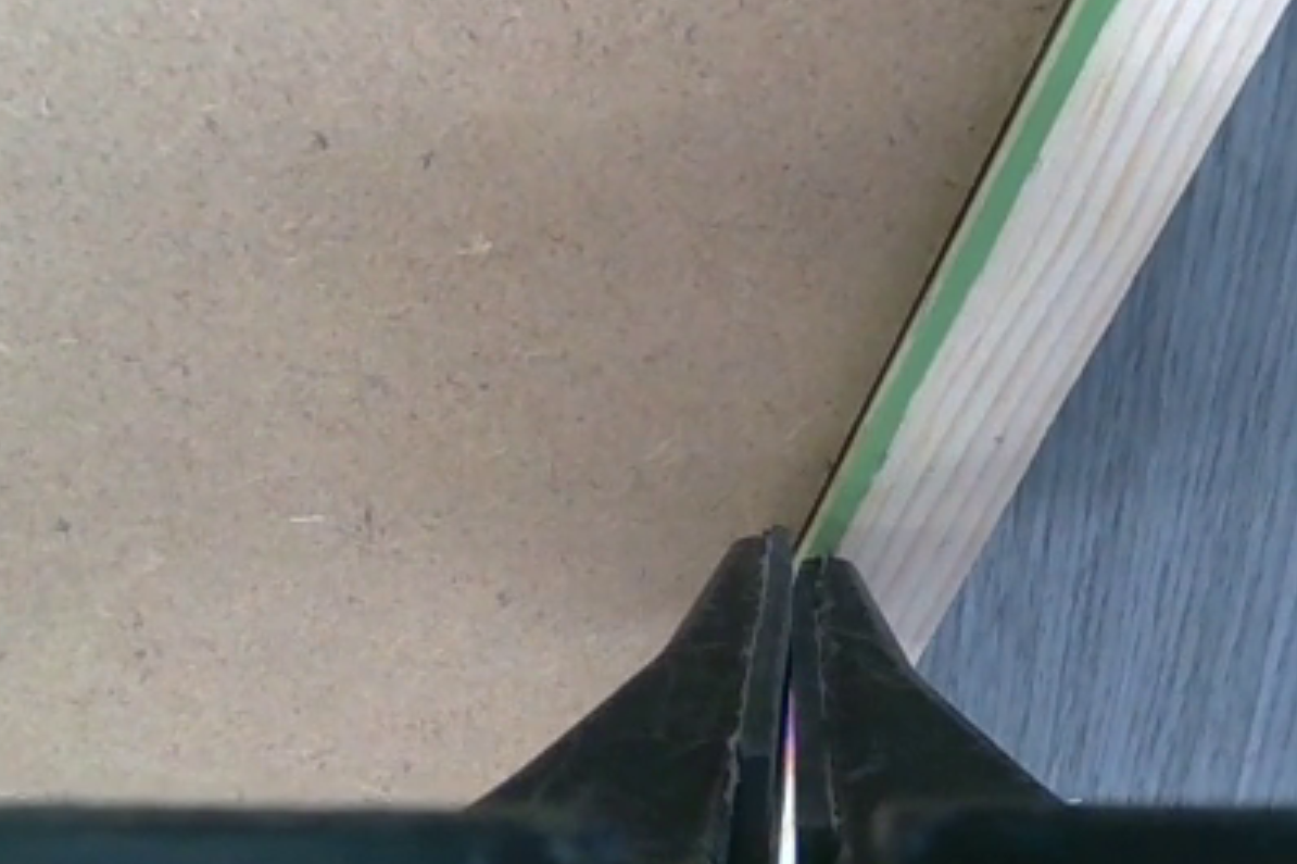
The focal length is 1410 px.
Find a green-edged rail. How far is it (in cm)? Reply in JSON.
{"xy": [1125, 184], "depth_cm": 13.2}
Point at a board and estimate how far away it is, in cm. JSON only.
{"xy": [180, 184], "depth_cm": 13.3}
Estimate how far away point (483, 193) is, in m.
0.137
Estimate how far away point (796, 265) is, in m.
0.146
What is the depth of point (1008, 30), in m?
0.136
